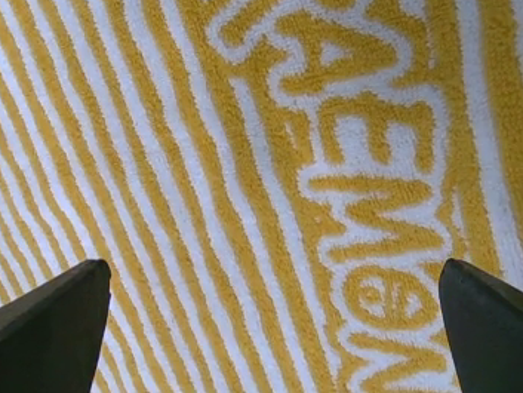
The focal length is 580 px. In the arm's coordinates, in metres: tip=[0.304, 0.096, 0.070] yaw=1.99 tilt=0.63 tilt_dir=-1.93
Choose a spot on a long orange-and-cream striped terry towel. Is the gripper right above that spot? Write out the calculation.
Long orange-and-cream striped terry towel: pixel (268, 73)
Where the gripper would land: (355, 187)
Gap right in the picture ≈ -0.031 m
Gap up in the picture ≈ 0.036 m
Picture right, in the arm's axes = (cos(yaw), sin(yaw)) = (cos(1.99), sin(1.99)) = (-0.407, 0.913)
Picture up, in the arm's axes = (-sin(yaw), cos(yaw)) = (-0.913, -0.407)
Move = gap right × picture right + gap up × picture up = -0.031 × (-0.407, 0.913) + 0.036 × (-0.913, -0.407) = (-0.020, -0.043) m
New position = tip + move = (0.304, 0.096) + (-0.020, -0.043) = (0.284, 0.053) m
Distance to move = √((-0.020)² + (-0.043)²) = 0.047 m
Lined up (within 0.02 m)? 0.047 ≥ 0.02, so no
